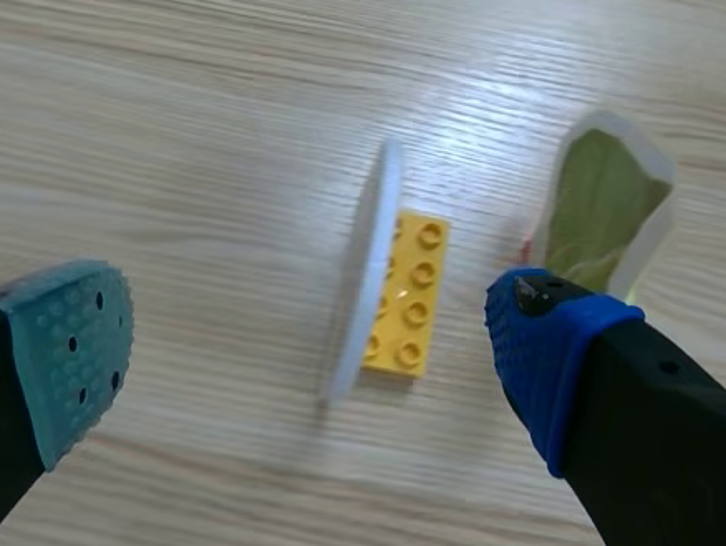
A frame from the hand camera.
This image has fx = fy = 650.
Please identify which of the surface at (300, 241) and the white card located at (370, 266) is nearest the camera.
the white card located at (370, 266)

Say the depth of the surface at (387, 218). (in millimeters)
~180 millimeters

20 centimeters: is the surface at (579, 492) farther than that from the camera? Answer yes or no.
no

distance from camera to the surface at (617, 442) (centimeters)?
~9.6 centimeters

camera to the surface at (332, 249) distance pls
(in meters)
~0.286 meters

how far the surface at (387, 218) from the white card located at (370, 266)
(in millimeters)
~14 millimeters

